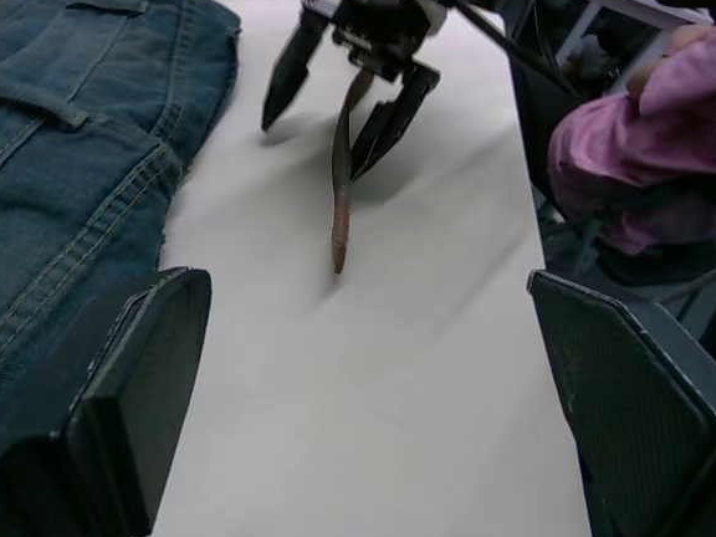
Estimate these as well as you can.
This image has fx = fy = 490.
| the spot at pixel 141,158 distance from lens | 26.5 cm |
| the spot at pixel 431,206–the spot at pixel 141,158 distance | 18.0 cm |
| the spot at pixel 384,419 depth from viewpoint | 21.7 cm |
| the spot at pixel 584,395 range from camera | 8.1 cm |
| range to the spot at pixel 44,331 | 19.2 cm |
| more distant: the spot at pixel 85,251 or the spot at pixel 431,206 | the spot at pixel 431,206 |
| range to the spot at pixel 219,142 | 31.3 cm |
| the spot at pixel 44,331 to the spot at pixel 584,395 dist | 19.8 cm |
